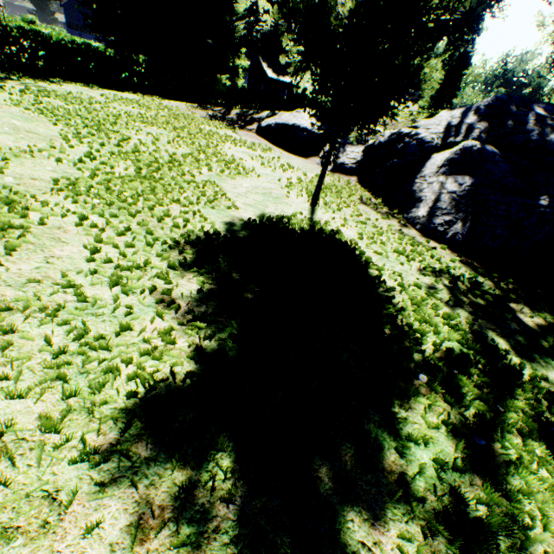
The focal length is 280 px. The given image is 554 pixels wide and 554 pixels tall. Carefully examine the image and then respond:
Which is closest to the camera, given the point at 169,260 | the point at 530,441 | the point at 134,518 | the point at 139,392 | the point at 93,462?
the point at 134,518

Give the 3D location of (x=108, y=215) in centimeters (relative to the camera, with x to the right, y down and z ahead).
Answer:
(-221, -81, 364)

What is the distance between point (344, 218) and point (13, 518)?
5438 millimetres

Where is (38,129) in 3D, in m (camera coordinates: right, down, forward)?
(-4.92, -3.04, 5.71)

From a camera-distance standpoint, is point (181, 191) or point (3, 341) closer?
point (3, 341)

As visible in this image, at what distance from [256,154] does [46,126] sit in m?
5.15

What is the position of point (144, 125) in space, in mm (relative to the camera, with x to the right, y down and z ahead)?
(-3935, -4473, 8203)

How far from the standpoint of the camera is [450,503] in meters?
1.72

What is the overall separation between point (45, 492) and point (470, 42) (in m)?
48.9

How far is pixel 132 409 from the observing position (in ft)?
5.63

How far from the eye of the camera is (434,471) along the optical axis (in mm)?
1860

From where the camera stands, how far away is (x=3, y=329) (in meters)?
1.88

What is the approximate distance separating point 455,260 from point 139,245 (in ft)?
16.7

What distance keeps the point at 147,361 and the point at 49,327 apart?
2.56ft

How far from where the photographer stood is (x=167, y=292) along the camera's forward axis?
2.63 meters

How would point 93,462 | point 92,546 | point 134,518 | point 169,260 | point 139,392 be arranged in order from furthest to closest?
point 169,260
point 139,392
point 93,462
point 134,518
point 92,546

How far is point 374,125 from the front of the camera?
15.5 ft

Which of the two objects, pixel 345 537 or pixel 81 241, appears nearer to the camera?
pixel 345 537

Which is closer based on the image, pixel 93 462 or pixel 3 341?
pixel 93 462

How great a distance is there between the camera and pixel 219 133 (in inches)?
388

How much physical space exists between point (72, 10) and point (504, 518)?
342 ft

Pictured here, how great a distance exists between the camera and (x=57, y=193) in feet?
12.2

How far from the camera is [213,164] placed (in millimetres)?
6711
